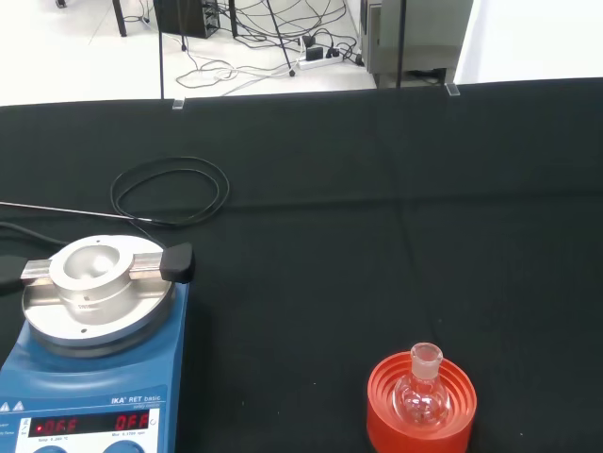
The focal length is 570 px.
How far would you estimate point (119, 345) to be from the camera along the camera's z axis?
0.537 meters

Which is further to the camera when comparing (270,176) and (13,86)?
(13,86)

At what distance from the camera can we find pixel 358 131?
0.955 m

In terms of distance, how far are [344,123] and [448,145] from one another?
18.0 cm

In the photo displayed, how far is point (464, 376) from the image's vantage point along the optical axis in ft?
1.721

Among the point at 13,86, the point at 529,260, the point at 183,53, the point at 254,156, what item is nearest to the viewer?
the point at 529,260

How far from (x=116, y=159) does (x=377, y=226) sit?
16.84 inches

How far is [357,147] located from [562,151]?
0.313 m

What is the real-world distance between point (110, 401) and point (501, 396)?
36.7cm

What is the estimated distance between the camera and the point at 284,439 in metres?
0.537

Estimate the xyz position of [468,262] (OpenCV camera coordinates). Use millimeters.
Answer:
(203, 44, 711)

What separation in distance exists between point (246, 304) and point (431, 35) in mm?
2097

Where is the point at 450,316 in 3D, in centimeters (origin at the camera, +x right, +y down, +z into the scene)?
(16.4, 10.0, 64.6)

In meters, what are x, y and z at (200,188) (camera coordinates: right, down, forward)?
(-0.152, -0.057, 0.843)

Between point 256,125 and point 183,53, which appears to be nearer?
point 256,125

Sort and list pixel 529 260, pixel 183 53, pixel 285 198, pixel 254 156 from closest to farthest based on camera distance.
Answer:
pixel 529 260, pixel 285 198, pixel 254 156, pixel 183 53

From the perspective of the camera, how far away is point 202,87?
9.363ft

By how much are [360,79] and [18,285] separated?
252.7cm

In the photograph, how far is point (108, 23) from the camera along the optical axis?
3.464 metres

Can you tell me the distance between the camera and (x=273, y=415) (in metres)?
0.556

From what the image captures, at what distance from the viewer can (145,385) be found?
0.519 metres

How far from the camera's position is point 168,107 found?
3.386 feet

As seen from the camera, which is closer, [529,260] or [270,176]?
[529,260]
